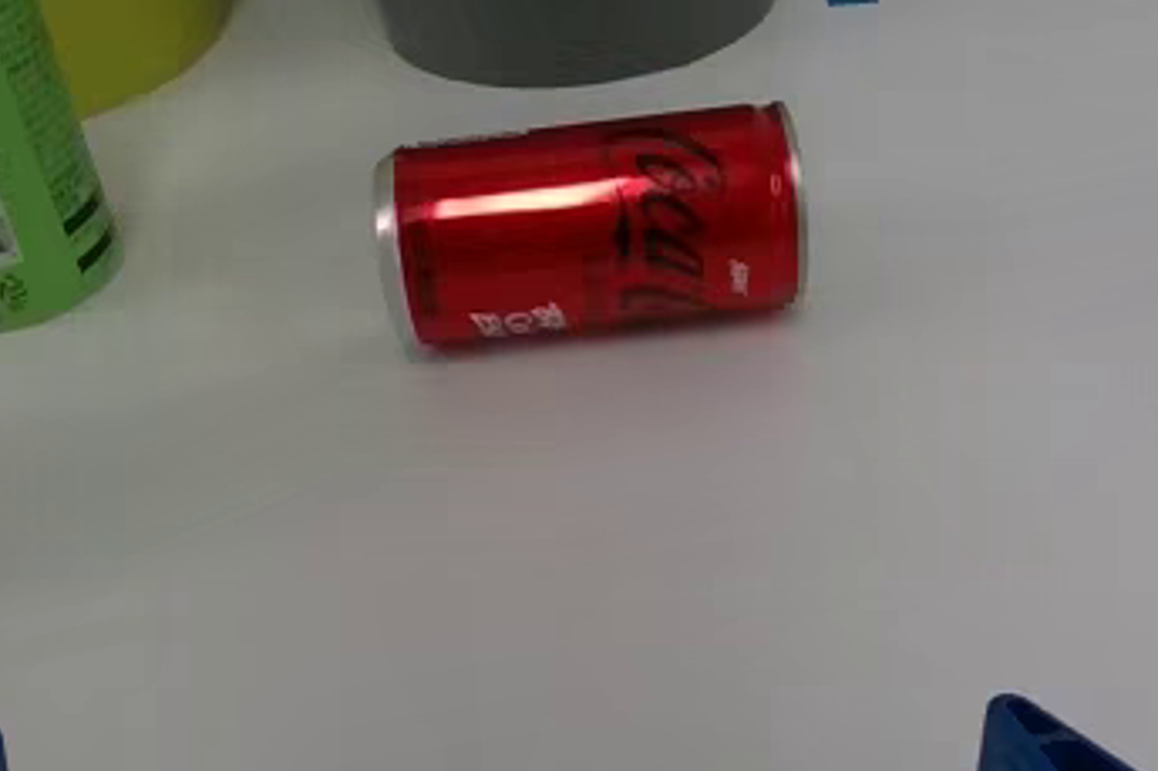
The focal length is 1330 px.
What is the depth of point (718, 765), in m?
0.242
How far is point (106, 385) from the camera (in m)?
0.364
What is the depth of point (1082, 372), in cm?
31.6
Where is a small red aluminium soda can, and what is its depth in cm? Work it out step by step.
Pixel: (617, 223)
Edges: (383, 253), (801, 202)
Size in pixels = sqrt((801 - 383)^2 + (253 - 202)^2) = 421 px
True size ≈ 10.2 cm
Depth = focal length * true size / size in pixels = 1330 * 10.2 / 421 = 32.2 cm
